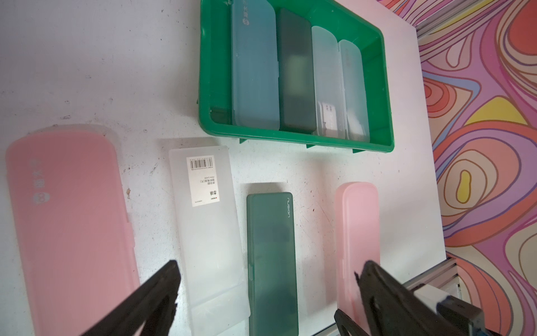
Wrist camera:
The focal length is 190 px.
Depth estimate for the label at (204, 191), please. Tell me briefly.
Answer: The label at (204, 191) sits about 22.6 centimeters away.
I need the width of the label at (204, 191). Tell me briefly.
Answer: I'd say 3.2 centimeters.
